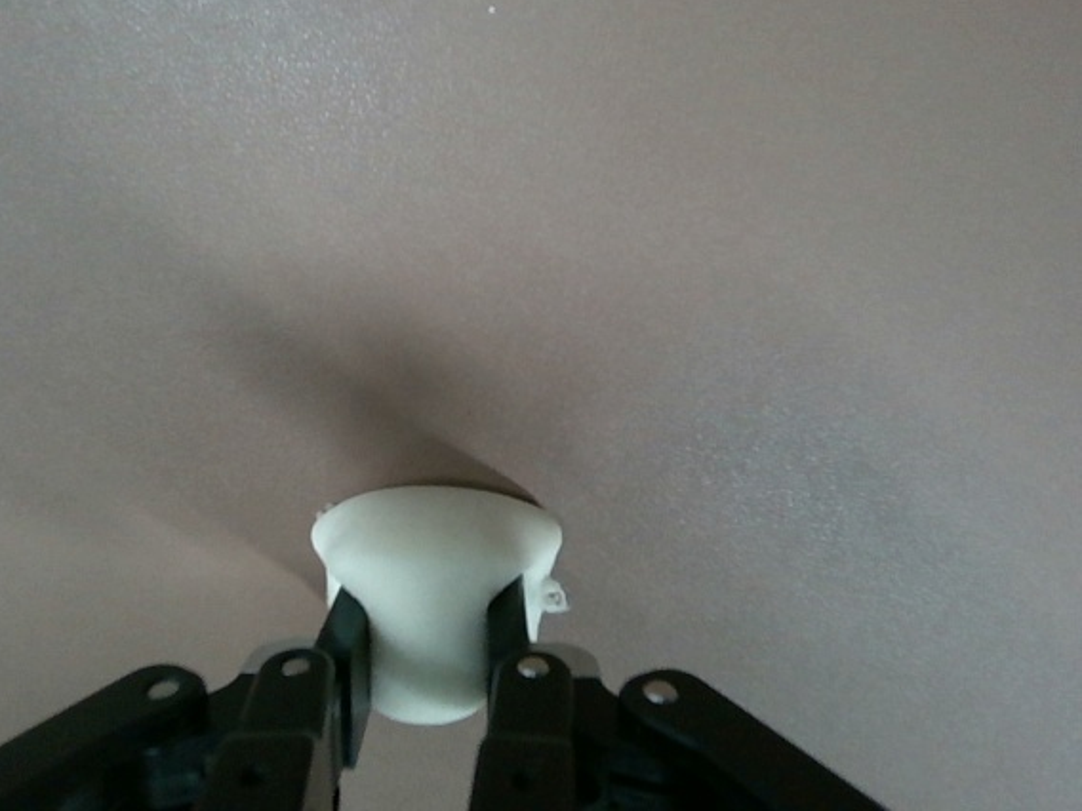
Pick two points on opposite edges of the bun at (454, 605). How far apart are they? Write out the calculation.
Physical size: about 4.7 cm
Edges: (423, 486), (481, 709)
Apparent size = sqrt((481 - 423)^2 + (709 - 486)^2) = 230 px
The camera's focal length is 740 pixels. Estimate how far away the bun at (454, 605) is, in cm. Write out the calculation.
Depth = focal length * physical size / apparent size = 740 * 4.7 / 230 = 15.1 cm
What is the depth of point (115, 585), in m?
0.172
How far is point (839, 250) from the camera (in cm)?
16.4
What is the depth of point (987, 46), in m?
0.156
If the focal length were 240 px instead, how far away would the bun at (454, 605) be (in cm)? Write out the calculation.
Depth = focal length * physical size / apparent size = 240 * 4.7 / 230 = 4.9 cm
